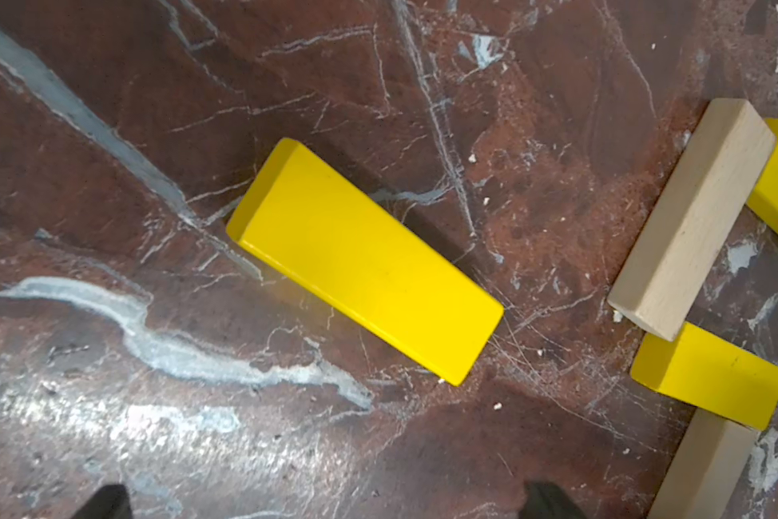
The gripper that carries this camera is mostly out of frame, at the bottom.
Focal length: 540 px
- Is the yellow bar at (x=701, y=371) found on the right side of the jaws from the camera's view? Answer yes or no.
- yes
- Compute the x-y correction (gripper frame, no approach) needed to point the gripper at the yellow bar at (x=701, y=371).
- right 15.9cm; down 7.4cm
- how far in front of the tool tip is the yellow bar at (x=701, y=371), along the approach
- 11.2cm
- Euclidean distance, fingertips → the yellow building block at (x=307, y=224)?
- 6.8cm
